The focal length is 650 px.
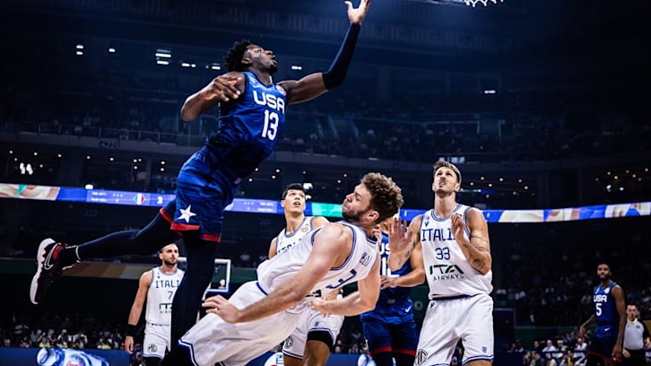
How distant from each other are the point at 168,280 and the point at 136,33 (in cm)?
2737

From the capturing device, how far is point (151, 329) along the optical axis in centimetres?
988

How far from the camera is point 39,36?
35.3 metres

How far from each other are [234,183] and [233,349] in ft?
4.75

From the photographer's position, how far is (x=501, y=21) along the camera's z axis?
36844 mm

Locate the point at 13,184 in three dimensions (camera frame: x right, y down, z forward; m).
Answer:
(-13.49, 0.06, 28.09)

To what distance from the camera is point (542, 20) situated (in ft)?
121

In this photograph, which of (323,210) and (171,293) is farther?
(323,210)

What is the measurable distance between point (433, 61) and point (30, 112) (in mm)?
22137

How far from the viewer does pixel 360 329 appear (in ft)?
96.9

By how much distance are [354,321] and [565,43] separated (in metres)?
19.8

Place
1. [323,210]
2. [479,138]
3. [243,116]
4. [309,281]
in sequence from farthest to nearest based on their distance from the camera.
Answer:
[479,138] → [323,210] → [243,116] → [309,281]

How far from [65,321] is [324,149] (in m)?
14.6

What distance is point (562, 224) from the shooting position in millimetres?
35281

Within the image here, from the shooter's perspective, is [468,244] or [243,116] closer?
[243,116]

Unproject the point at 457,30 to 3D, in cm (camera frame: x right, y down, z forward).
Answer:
(742, -857, 3641)

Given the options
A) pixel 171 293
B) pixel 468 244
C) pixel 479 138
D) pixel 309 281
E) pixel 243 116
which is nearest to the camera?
pixel 309 281

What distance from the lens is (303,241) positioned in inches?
172

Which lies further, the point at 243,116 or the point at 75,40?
the point at 75,40

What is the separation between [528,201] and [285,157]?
42.5ft

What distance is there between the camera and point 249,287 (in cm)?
434

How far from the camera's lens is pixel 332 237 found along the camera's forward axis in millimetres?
4102

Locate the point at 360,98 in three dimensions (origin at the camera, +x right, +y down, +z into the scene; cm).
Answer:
(207, -495, 3791)
